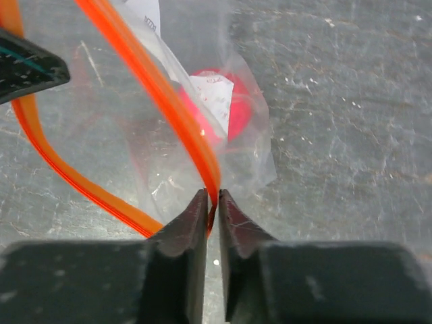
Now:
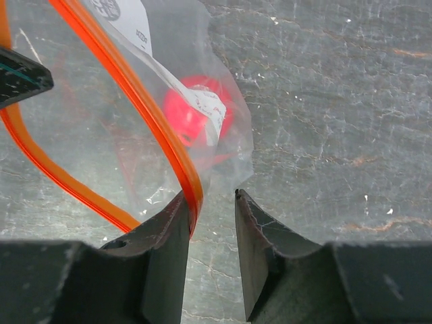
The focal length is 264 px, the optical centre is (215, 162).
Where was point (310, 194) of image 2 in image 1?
[370, 214]
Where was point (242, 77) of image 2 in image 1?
[293, 83]
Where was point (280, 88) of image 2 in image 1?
[335, 93]
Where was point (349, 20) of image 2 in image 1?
[419, 18]
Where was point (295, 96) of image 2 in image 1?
[353, 103]
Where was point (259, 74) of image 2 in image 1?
[311, 79]
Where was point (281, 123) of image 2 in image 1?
[335, 132]
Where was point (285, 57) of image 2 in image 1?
[342, 61]
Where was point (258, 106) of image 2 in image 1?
[309, 113]
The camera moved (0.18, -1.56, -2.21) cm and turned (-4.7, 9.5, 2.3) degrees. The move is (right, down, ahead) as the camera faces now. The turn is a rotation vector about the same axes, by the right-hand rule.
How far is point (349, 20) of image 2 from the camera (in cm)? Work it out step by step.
Same point in image 1: (419, 18)
Lens distortion: small
With the camera's turn undone = (419, 18) rotated by (4.7, -9.5, -2.3) degrees = (358, -1)
Disparity in y = -1 - 20 = -21 px
Pixels from centre = -1 - 162 = -163 px
Depth = (focal length × move down - pixels from centre × move ahead) / disparity = (264 × (-1.56) - (-163) × (-2.21)) / (-21) = (-411.84 - 360.23) / (-21) = -772.07 / (-21) = 36.8 cm
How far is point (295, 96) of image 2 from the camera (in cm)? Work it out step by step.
Same point in image 1: (353, 103)
Lens distortion: small
With the camera's turn undone = (353, 103) rotated by (4.7, -9.5, -2.3) degrees = (301, 80)
Disparity in y = 80 - 96 = -16 px
Pixels from centre = 80 - 162 = -82 px
Depth = (focal length × move down - pixels from centre × move ahead) / disparity = (264 × (-1.56) - (-82) × (-2.21)) / (-16) = (-411.84 - 181.22) / (-16) = -593.06 / (-16) = 37.1 cm
